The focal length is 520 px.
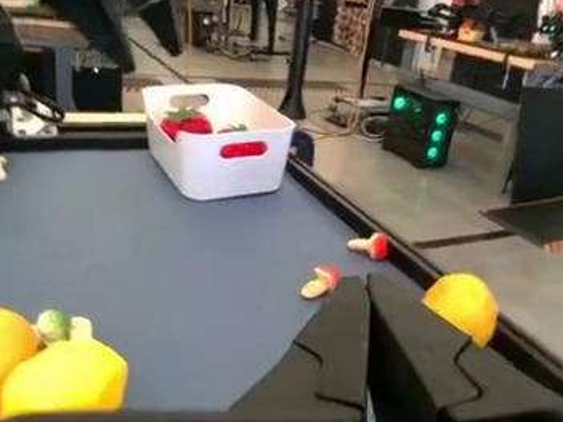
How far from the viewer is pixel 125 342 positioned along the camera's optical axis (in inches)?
14.36

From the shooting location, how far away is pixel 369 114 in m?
4.439

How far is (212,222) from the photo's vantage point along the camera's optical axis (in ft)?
1.800

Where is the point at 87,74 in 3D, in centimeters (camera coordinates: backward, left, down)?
(-235.6, 85.8, -60.5)

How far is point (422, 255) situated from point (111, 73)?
7.408 ft

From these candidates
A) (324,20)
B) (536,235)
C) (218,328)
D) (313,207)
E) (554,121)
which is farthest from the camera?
(324,20)

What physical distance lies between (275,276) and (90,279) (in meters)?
0.153

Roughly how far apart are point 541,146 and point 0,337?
3.545 m

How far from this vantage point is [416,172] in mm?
3588

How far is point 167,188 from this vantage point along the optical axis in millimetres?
613

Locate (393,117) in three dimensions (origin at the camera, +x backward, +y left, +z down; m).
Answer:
(-3.866, -0.841, -0.694)

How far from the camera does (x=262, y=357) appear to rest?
365 millimetres

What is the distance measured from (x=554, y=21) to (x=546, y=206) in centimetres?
119.1

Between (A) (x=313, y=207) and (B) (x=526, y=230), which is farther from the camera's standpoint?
(B) (x=526, y=230)

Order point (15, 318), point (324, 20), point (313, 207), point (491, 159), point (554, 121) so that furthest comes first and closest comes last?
point (324, 20)
point (491, 159)
point (554, 121)
point (313, 207)
point (15, 318)

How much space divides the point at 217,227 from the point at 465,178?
331.6 centimetres

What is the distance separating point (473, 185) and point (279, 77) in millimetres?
2260

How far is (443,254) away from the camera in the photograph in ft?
8.248

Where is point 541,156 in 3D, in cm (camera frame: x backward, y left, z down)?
(-330.2, -168.7, -35.4)

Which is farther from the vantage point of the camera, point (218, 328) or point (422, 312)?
point (218, 328)

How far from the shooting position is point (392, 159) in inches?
147.44

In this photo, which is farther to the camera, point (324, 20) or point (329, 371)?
point (324, 20)

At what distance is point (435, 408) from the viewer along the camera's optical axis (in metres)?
0.062
